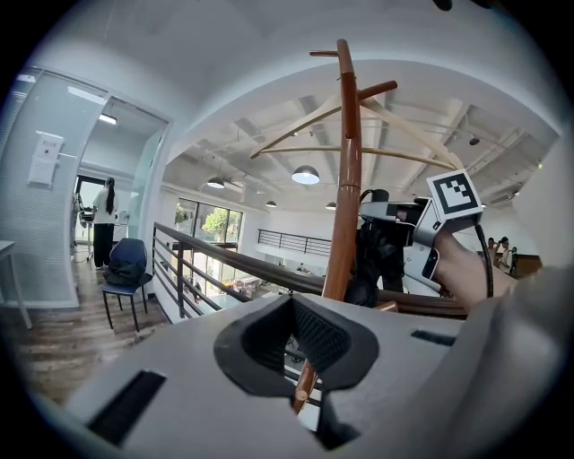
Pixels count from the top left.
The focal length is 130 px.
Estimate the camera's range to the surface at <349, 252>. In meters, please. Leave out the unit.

0.17

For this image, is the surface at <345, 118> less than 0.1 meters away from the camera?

No

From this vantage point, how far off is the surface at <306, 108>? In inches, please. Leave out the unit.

86

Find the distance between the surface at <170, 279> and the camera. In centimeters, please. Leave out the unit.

127

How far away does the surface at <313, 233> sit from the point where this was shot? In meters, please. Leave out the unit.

6.02

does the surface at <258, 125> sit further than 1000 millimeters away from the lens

Yes

